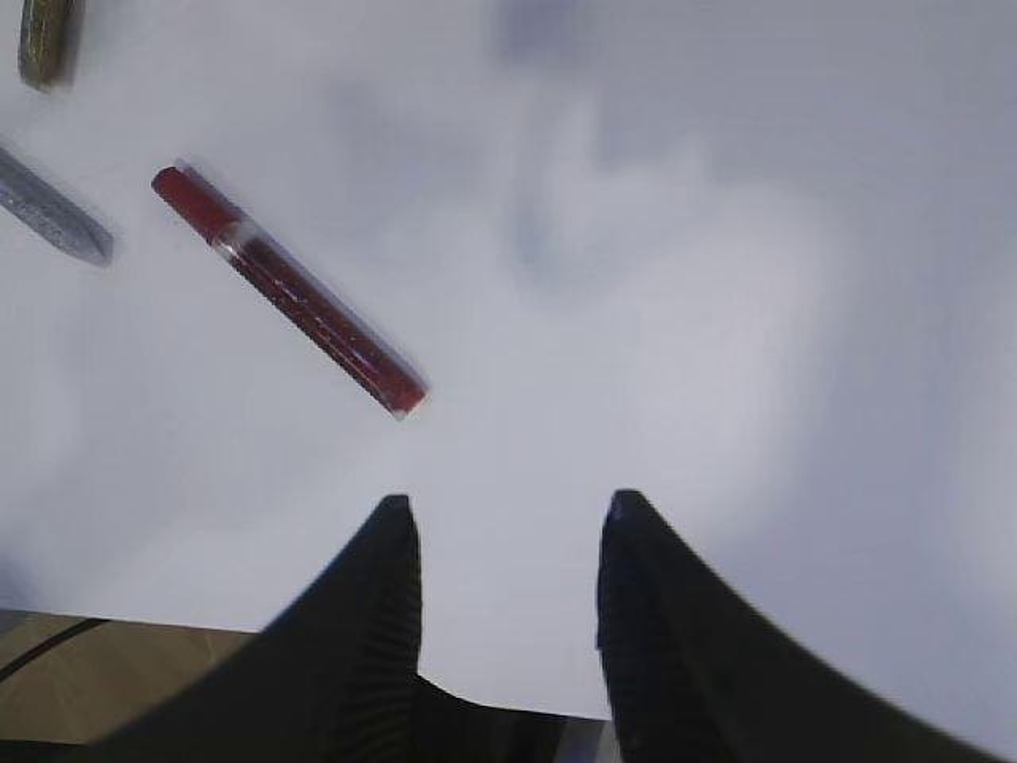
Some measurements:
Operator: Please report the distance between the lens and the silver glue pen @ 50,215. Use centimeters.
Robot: 32
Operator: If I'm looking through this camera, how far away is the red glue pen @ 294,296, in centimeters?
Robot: 29
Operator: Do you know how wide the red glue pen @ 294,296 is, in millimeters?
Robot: 18
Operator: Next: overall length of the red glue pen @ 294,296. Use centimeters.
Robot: 13
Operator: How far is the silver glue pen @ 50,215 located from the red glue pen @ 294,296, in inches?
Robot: 5
